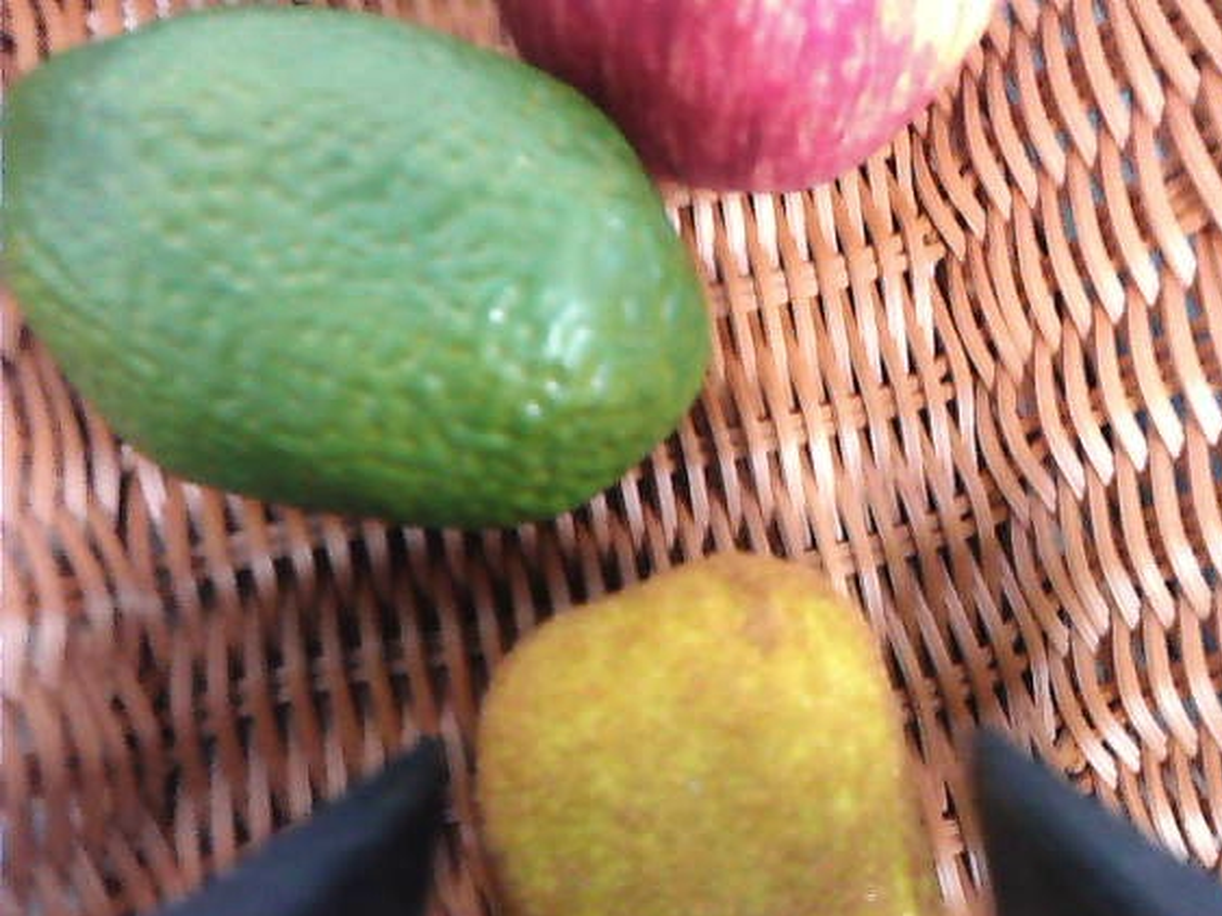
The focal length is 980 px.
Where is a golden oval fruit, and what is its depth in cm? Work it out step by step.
Position in the image: (708, 802)
Edges: (483, 827), (918, 790)
Size in pixels = sqrt((918 - 483)^2 + (827 - 790)^2) = 437 px
Actual size: about 4.8 cm
Distance from the camera = focal length * actual size / size in pixels = 980 * 4.8 / 437 = 10.8 cm
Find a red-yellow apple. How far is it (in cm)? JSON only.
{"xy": [749, 77], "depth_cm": 11.4}
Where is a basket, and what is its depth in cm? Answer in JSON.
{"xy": [1131, 435], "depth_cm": 14.1}
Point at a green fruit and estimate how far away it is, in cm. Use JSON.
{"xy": [346, 263], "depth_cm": 10.1}
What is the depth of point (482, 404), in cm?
10.5
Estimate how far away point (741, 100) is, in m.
0.117
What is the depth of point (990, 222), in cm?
15.6
